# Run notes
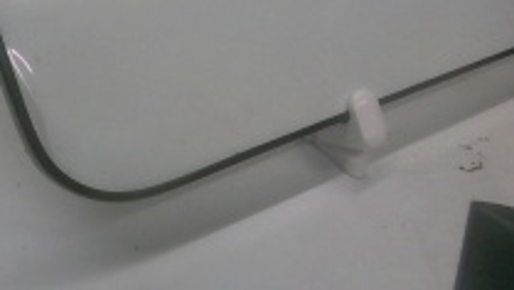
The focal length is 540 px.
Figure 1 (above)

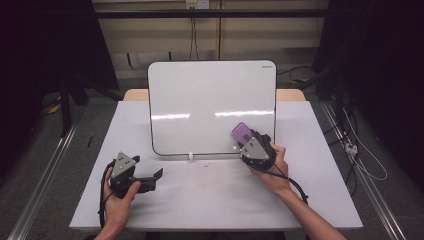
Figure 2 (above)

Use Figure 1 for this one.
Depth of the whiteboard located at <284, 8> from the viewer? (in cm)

20.1 cm.

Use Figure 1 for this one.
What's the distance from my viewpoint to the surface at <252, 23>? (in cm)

19.3 cm.

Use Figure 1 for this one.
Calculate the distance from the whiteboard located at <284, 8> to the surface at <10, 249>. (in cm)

13.0 cm.

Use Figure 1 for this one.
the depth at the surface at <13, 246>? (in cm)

17.6 cm.

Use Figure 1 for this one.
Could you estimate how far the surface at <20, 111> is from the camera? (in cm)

14.9 cm.

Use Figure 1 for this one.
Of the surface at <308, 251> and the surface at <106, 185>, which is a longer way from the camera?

The surface at <308, 251>.

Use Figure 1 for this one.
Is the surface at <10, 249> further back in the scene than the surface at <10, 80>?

Yes.

